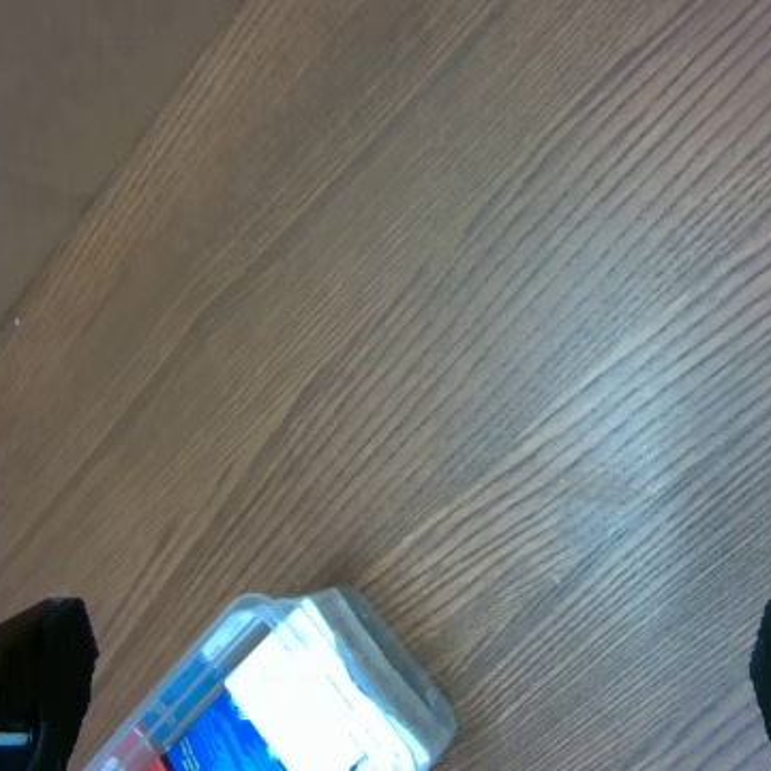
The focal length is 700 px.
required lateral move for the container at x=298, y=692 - left
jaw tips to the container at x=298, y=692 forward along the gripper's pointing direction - 21.3 cm
